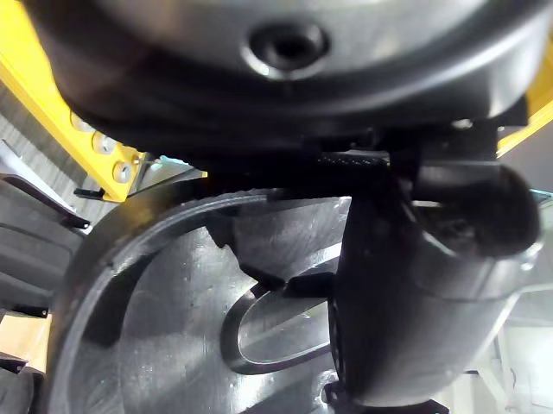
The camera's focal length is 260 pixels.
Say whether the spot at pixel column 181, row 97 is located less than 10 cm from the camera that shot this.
Yes
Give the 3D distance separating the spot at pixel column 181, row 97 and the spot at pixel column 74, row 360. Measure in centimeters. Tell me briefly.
I'd say 8 cm.
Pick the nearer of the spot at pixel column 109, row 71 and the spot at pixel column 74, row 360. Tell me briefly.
It's the spot at pixel column 109, row 71.
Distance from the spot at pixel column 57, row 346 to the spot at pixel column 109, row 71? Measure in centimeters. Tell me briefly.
Straight line: 7 cm.
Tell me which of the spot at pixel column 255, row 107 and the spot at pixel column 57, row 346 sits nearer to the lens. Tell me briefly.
The spot at pixel column 255, row 107 is in front.
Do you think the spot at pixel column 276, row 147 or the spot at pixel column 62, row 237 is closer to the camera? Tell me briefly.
I'd say the spot at pixel column 276, row 147.
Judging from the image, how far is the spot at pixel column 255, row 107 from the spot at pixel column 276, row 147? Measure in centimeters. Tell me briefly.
roughly 1 cm
